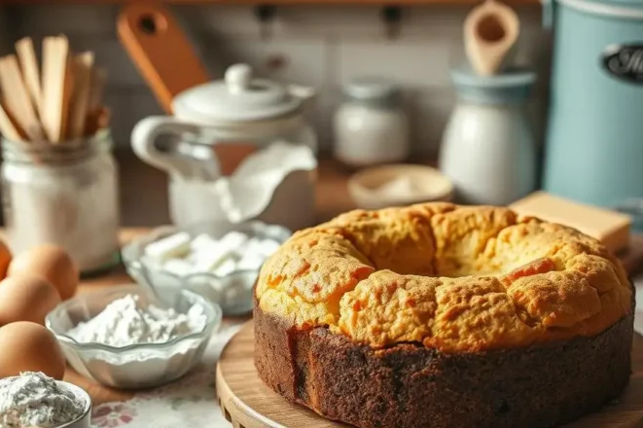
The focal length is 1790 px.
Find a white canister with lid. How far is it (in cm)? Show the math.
Location: (229, 144)
Opposite edges: (131, 146), (314, 152)
Size in pixels = sqrt((314 - 131)**2 + (152 - 146)**2) = 183 px
Physical size ~ 13.9 cm
Depth = focal length * physical size / size in pixels = 1790 * 13.9 / 183 = 136.0 cm
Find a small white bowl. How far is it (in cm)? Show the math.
Location: (136, 355)
Opposite edges: (45, 325), (208, 340)
Size in pixels = sqrt((208 - 45)**2 + (340 - 325)**2) = 164 px
Physical size ~ 10.3 cm
Depth = focal length * physical size / size in pixels = 1790 * 10.3 / 164 = 112.4 cm
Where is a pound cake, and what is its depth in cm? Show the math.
Location: (444, 320)
Opposite edges: (253, 314), (629, 326)
Size in pixels = sqrt((629 - 253)**2 + (326 - 314)**2) = 376 px
Physical size ~ 21.8 cm
Depth = focal length * physical size / size in pixels = 1790 * 21.8 / 376 = 103.8 cm
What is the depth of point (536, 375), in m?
1.022
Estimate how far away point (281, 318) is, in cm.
105.3
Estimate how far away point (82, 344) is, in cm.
109.7
